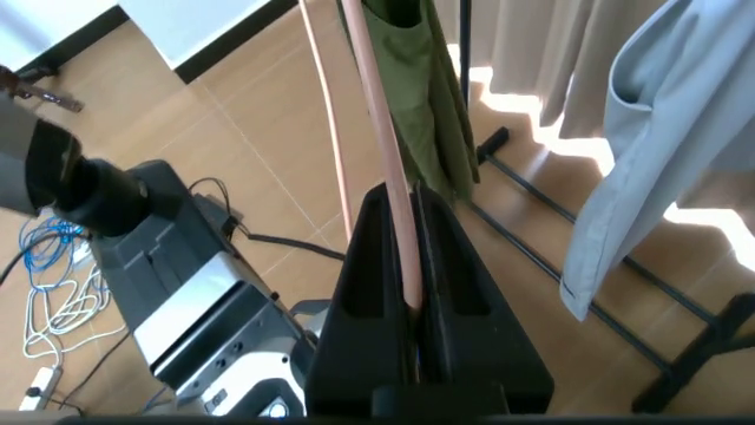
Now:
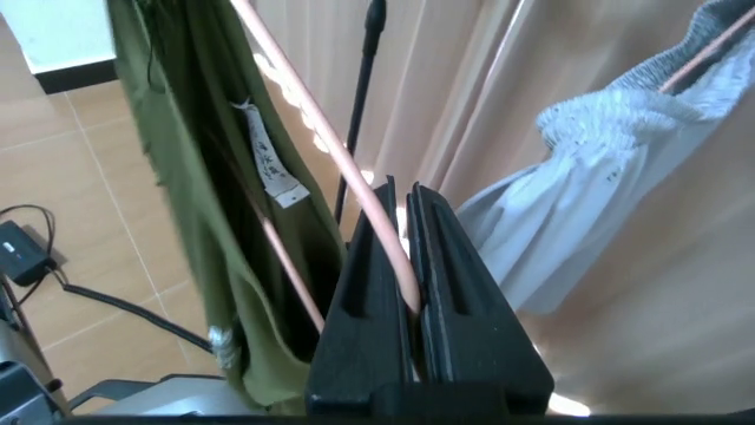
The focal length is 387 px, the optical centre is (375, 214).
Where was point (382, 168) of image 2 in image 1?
[501, 54]
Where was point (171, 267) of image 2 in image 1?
[322, 205]
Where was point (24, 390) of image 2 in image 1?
[256, 300]
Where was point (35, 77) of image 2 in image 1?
[175, 72]
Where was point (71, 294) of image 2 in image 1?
[254, 241]
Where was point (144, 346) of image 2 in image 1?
[320, 273]
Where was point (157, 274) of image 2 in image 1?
[313, 213]
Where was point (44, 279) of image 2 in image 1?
[233, 232]
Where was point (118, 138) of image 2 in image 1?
[248, 104]
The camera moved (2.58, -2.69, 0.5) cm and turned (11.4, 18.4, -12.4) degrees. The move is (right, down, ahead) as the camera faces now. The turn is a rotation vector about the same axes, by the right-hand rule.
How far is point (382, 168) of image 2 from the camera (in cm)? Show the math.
Match in image 1: (501, 54)
Lens distortion: small
With the camera's turn undone = (501, 54) rotated by (-11.4, -18.4, 12.4) degrees = (390, 159)
Shift in y = 159 − 168 = -9 px, too small to triangulate
Depth by eye ≈ 112.3 cm
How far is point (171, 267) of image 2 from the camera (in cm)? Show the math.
Match in image 1: (322, 205)
Lens distortion: small
With the camera's turn undone = (322, 205) rotated by (-11.4, -18.4, 12.4) degrees = (178, 259)
Shift in y = 259 − 267 = -8 px, too small to triangulate
Depth by eye ≈ 118.5 cm
